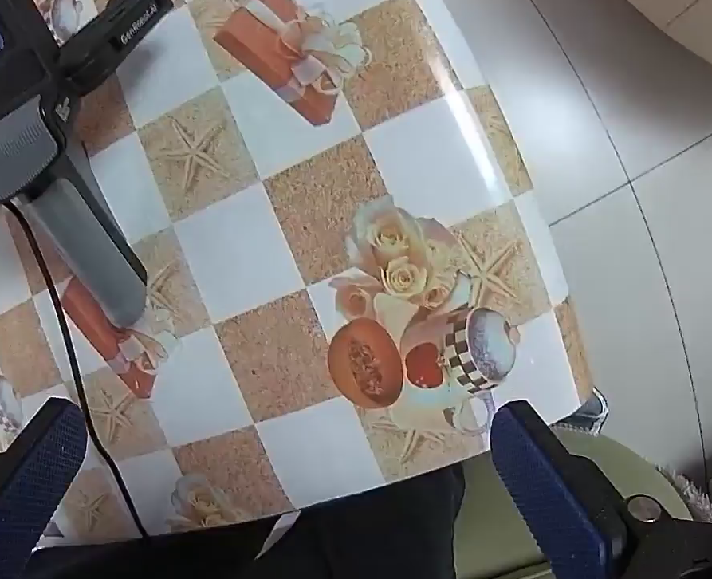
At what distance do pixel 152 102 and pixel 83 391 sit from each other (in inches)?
6.03

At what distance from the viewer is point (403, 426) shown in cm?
21.4

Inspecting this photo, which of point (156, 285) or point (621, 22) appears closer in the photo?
point (156, 285)

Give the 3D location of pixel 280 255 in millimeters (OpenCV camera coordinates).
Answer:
(-33, -15, 210)

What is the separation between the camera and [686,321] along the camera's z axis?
0.747 meters

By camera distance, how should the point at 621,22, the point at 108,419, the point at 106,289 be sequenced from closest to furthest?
the point at 106,289 < the point at 108,419 < the point at 621,22

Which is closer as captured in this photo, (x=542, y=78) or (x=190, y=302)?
(x=190, y=302)

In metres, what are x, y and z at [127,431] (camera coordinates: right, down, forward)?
(-0.116, 0.076, 0.227)

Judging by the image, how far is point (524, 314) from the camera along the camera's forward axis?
20.4 cm

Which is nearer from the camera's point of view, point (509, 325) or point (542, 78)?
point (509, 325)

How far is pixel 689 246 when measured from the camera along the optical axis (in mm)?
726

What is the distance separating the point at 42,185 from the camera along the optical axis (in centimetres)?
15.3

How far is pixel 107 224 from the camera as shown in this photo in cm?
18.1

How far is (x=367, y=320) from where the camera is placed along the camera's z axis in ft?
0.689

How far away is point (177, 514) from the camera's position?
9.09 inches

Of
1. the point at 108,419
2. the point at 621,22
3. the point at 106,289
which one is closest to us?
the point at 106,289

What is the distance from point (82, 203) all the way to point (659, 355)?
2.940 ft

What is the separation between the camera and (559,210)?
0.740 meters

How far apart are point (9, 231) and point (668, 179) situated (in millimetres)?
900

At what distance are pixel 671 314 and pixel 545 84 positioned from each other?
17.81 inches

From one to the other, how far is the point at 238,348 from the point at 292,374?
0.088ft

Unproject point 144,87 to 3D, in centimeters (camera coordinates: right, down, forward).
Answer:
(-9.9, -9.6, 20.3)

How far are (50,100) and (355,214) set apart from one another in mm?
128
